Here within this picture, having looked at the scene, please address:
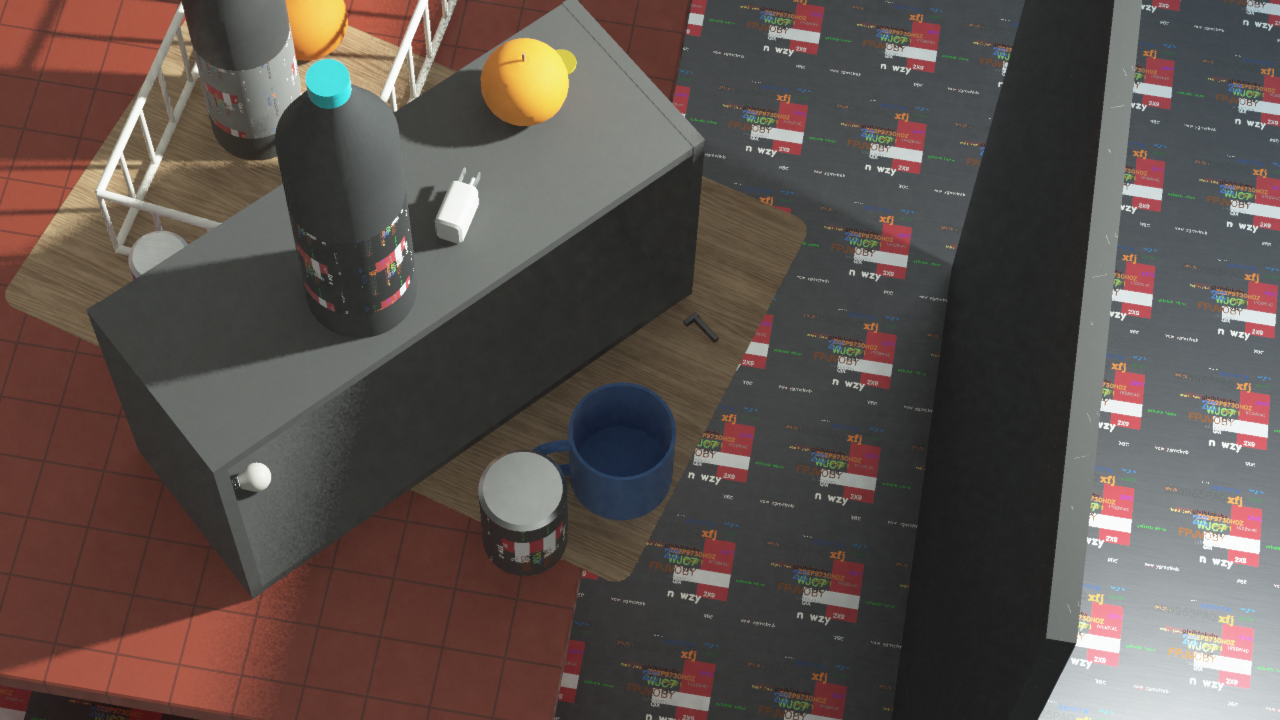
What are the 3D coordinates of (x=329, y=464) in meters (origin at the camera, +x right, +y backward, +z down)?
(-0.271, -2.277, 0.091)

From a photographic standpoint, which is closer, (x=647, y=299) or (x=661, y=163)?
(x=661, y=163)

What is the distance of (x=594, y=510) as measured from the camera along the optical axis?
2.27m

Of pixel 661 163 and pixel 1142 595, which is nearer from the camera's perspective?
pixel 661 163

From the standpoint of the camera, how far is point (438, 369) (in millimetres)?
2319

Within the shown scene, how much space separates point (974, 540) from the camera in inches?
93.09

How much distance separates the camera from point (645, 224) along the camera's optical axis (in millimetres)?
2330

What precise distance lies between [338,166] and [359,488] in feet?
1.68

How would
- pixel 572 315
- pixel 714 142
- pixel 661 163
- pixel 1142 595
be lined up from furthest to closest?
pixel 714 142
pixel 1142 595
pixel 572 315
pixel 661 163

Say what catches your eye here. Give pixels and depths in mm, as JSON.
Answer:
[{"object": "bulb", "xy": [253, 478], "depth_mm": 2244}, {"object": "hex key", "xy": [701, 325], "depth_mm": 2350}]

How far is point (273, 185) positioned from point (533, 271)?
0.26 m

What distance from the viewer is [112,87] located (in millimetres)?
2454

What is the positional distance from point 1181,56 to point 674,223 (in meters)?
1.50

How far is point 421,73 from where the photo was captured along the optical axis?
2.46 metres

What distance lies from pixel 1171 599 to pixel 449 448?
1251 millimetres

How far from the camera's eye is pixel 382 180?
1.85 metres

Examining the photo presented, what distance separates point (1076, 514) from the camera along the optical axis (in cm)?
173.1

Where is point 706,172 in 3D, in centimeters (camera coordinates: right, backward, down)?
(8.8, -345.6, -24.8)
